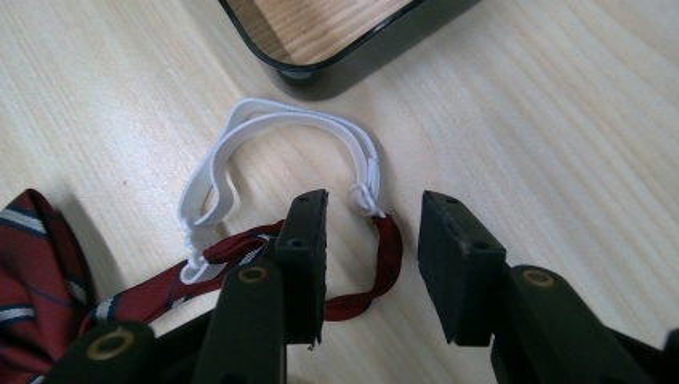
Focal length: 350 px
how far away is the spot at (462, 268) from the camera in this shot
approx. 2.7 inches
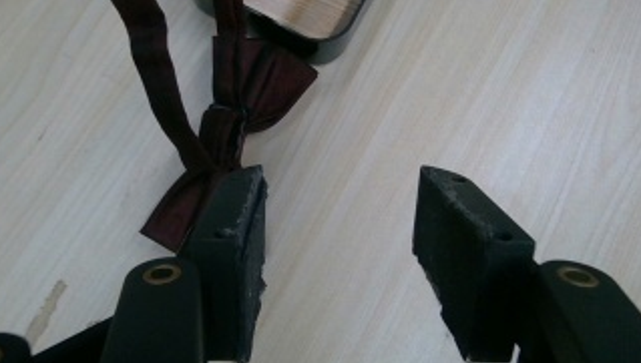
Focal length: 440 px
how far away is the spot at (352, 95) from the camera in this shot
approx. 9.5 inches
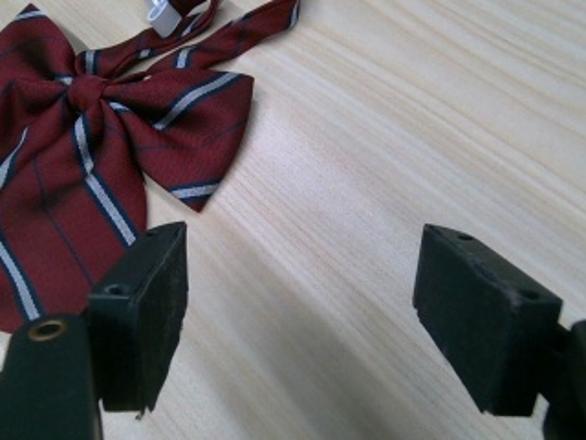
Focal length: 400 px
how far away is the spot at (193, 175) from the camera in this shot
approx. 5.8 inches
